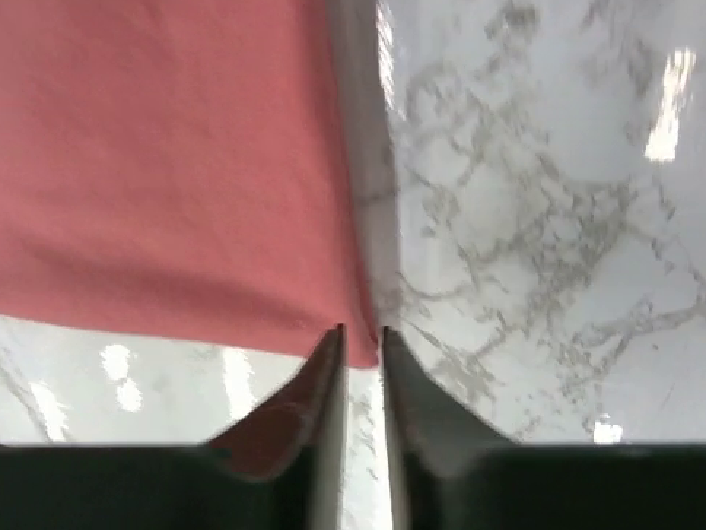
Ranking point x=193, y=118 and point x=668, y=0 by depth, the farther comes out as point x=193, y=118.
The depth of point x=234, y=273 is 20 centimetres.
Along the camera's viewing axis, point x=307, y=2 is 15 centimetres out.
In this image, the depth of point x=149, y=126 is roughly 19 centimetres.
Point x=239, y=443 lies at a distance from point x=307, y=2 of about 12 centimetres.
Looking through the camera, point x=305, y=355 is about 21 centimetres away.
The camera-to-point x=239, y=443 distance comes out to 8 centimetres.
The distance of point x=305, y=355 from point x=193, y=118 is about 9 centimetres.
